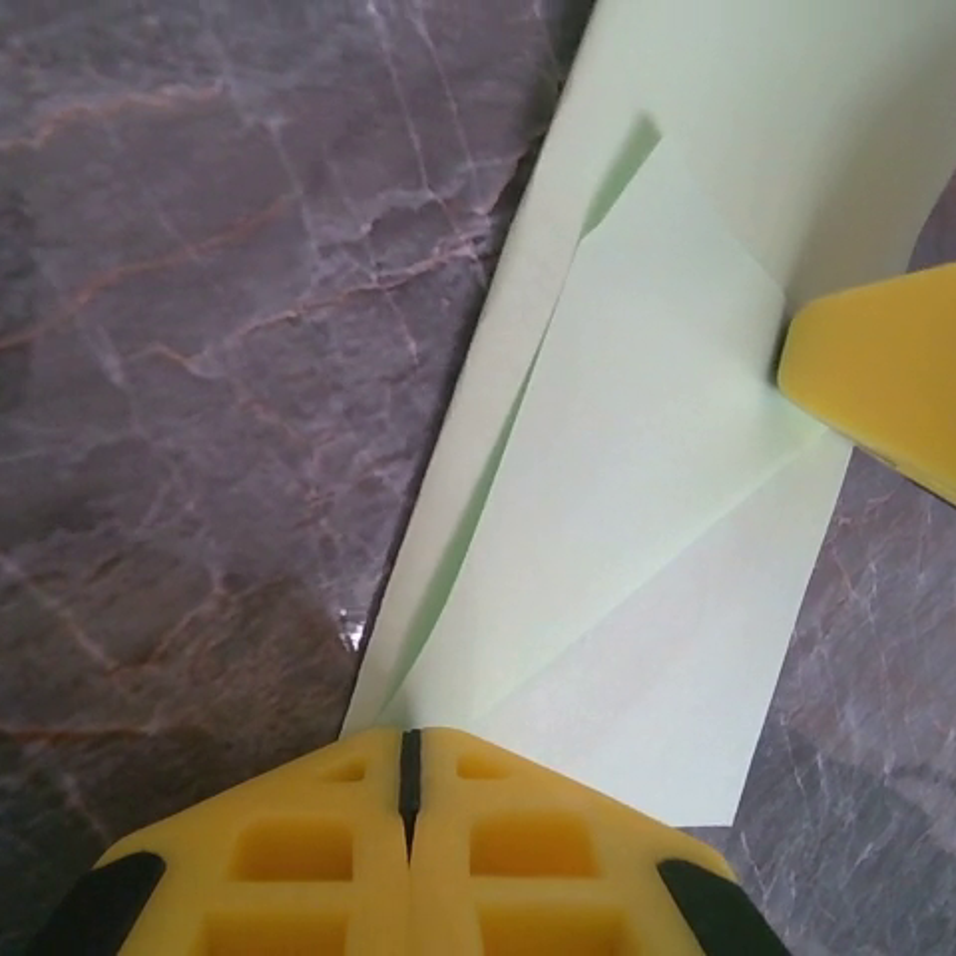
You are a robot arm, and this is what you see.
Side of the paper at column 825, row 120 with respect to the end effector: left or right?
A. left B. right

B

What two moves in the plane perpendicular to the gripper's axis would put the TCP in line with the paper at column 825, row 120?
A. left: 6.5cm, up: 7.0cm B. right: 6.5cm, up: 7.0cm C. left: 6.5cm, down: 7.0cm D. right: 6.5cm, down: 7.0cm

B

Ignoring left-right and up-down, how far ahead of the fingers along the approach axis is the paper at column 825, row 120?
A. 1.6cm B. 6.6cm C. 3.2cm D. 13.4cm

B

